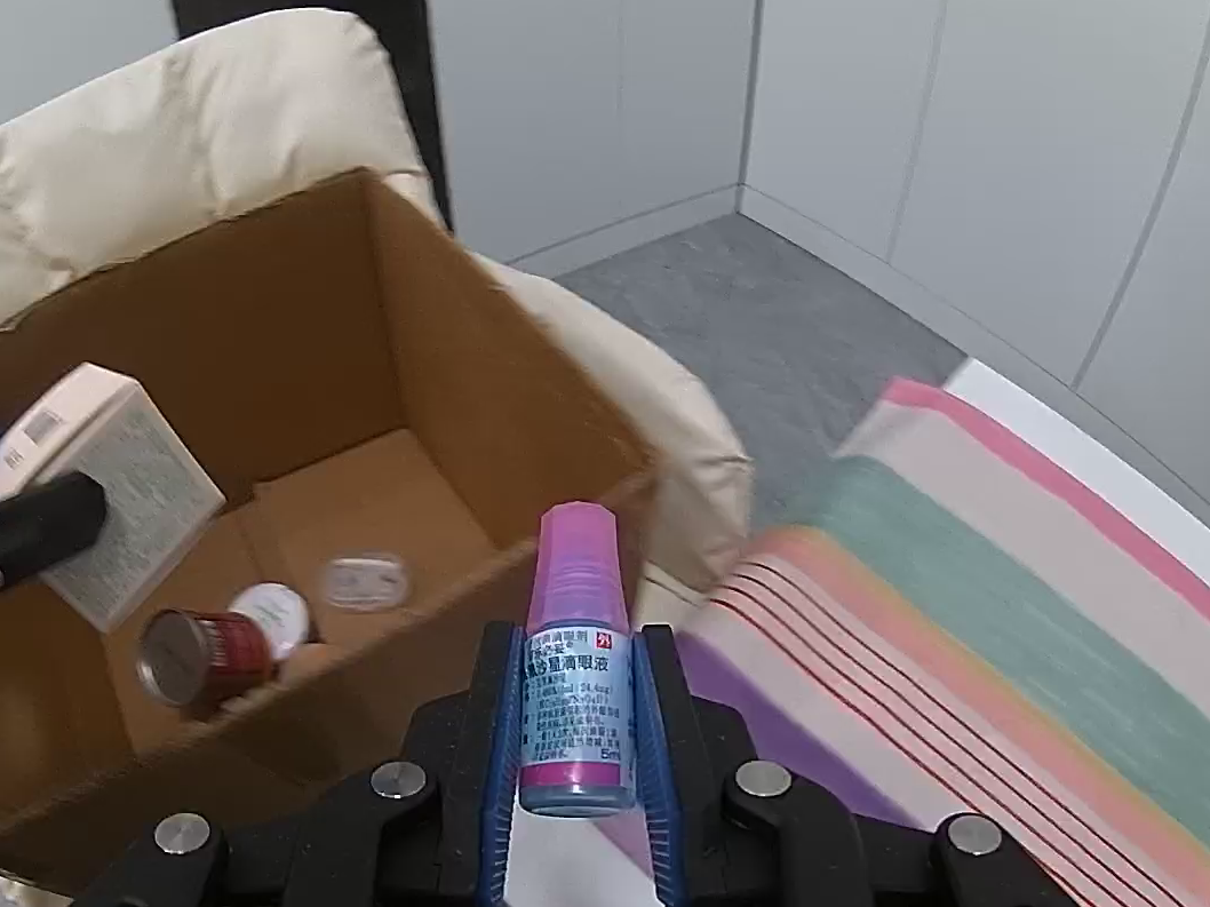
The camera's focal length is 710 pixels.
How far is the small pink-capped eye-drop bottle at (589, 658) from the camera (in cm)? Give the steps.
Actual size ≈ 1.7 cm
Endpoints: (524, 661), (631, 657)
Apparent size = √((631 − 524)² + (661 − 657)²) = 107 px
Distance from the camera = focal length × actual size / apparent size = 710 × 1.7 / 107 = 11.3 cm
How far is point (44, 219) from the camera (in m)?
0.415
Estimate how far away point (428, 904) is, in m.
0.062
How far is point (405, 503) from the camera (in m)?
0.484
